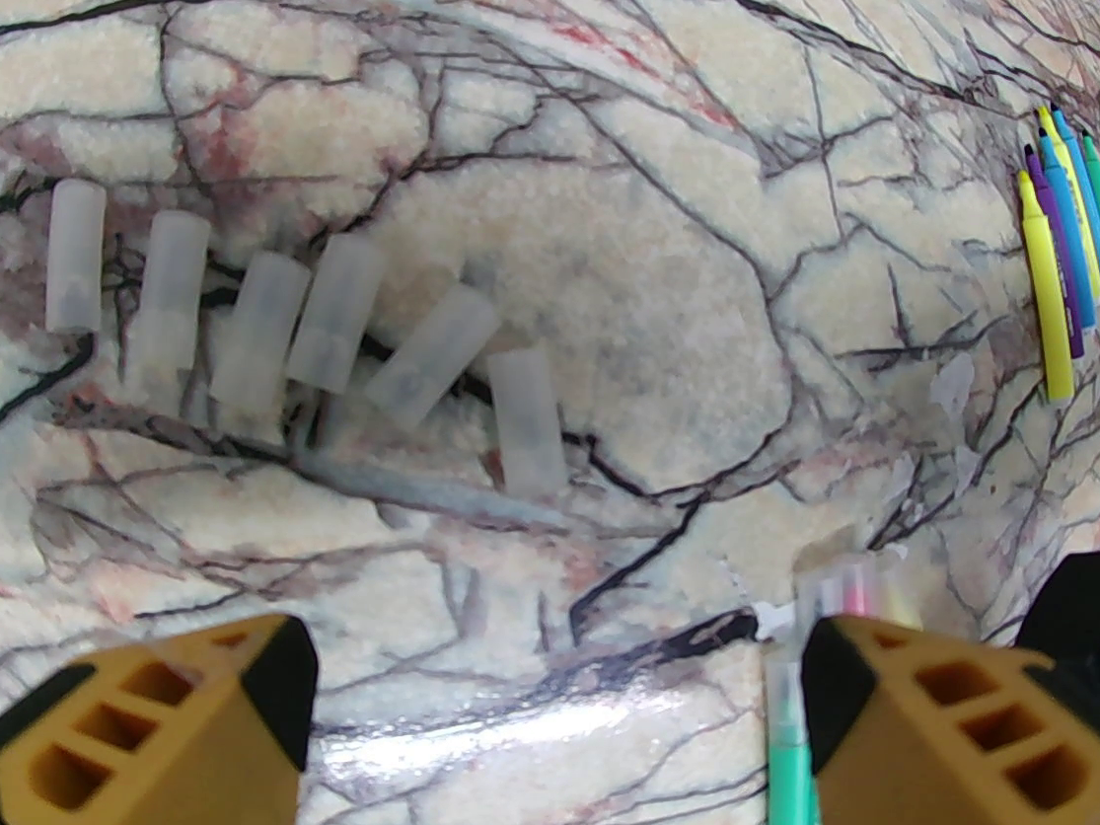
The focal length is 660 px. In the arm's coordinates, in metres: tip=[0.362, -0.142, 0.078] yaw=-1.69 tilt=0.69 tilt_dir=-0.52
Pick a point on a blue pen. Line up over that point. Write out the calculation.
Blue pen: pixel (1060, 121)
Spot straight below the gripper: (441, 555)
Error right in the image ≈ 0.358 m
Error up in the image ≈ 0.204 m
Image right, in the arm's axes = (cos(yaw), sin(yaw)) = (cos(-1.69), sin(-1.69)) = (-0.119, -0.993)
Image up, in the arm's axes = (-sin(yaw), cos(yaw)) = (0.993, -0.119)
Move = error right · image right + error up · image up = 0.358 · (-0.119, -0.993) + 0.204 · (0.993, -0.119) = (0.160, -0.380) m
Target = tip + move = (0.362, -0.142) + (0.160, -0.380) = (0.522, -0.522) m
Length of the move = √(0.160² + (-0.380)²) = 0.412 m
Already lined up (within 0.02 m)? 0.412 ≥ 0.02, so no
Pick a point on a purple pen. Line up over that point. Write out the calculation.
Purple pen: pixel (1047, 201)
Spot straight below the gripper: (441, 555)
Error right in the image ≈ 0.303 m
Error up in the image ≈ 0.140 m
Image right, in the arm's axes = (cos(yaw), sin(yaw)) = (cos(-1.69), sin(-1.69)) = (-0.119, -0.993)
Image up, in the arm's axes = (-sin(yaw), cos(yaw)) = (0.993, -0.119)
Move = error right · image right + error up · image up = 0.303 · (-0.119, -0.993) + 0.140 · (0.993, -0.119) = (0.103, -0.318) m
Target = tip + move = (0.362, -0.142) + (0.103, -0.318) = (0.465, -0.460) m
Length of the move = √(0.103² + (-0.318)²) = 0.334 m
Already lined up (within 0.02 m)? 0.334 ≥ 0.02, so no
